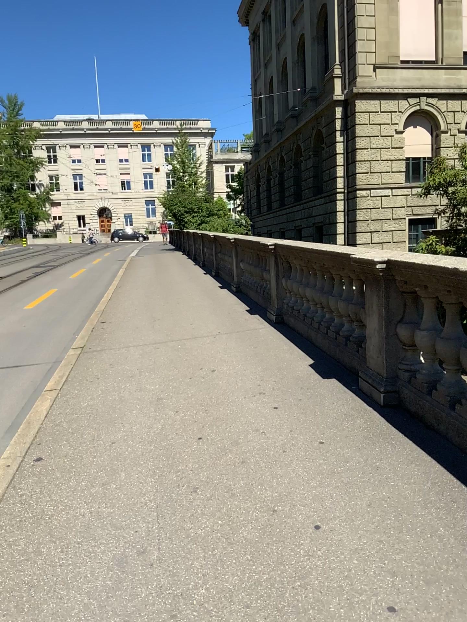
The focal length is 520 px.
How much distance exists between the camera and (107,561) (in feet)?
7.18

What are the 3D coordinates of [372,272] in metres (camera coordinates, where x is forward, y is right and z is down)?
(3.73, 0.99, -0.27)

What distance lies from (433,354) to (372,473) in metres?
0.98

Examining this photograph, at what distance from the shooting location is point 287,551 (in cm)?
218

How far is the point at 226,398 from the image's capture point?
3.95 metres

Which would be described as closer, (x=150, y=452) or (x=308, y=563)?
(x=308, y=563)

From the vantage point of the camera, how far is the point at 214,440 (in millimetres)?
3301

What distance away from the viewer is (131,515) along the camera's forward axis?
99.7 inches

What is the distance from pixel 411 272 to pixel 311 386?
4.42ft

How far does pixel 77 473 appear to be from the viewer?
3004 mm

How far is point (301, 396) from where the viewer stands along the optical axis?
155 inches

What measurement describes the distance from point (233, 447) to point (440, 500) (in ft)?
4.00

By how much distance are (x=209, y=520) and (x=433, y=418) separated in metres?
1.56

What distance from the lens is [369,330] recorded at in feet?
12.6

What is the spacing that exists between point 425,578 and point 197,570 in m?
0.89

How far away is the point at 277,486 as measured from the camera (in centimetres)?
270

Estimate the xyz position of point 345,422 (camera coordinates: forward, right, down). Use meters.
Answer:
(3.40, 0.73, 0.75)

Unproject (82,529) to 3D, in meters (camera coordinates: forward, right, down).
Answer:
(2.44, -0.71, 1.04)

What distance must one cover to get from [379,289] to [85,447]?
7.48 feet
